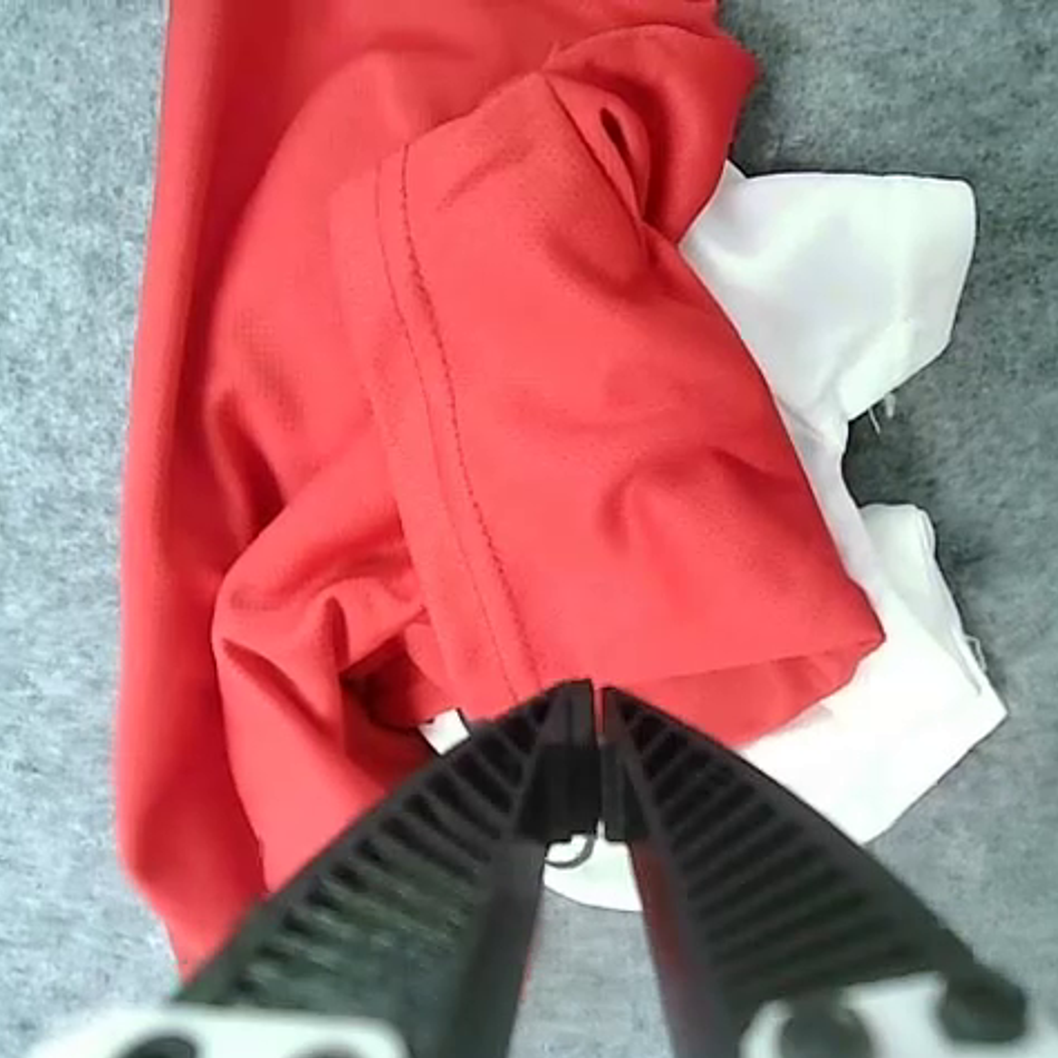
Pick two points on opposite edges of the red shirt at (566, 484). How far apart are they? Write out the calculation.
Physical span ≈ 13.2 cm
Edges: (128, 484), (806, 484)
Span in the image = 806 − 128 = 678 px
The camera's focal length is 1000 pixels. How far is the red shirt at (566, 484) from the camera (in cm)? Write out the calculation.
Depth = focal length × physical span / span in the image = 1000 × 13.2 / 678 = 19.5 cm
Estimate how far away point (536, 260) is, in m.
0.176
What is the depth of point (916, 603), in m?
0.213
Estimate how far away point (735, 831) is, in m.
0.100
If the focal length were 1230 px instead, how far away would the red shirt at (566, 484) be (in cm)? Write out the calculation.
Depth = focal length × physical span / span in the image = 1230 × 13.2 / 678 = 23.9 cm
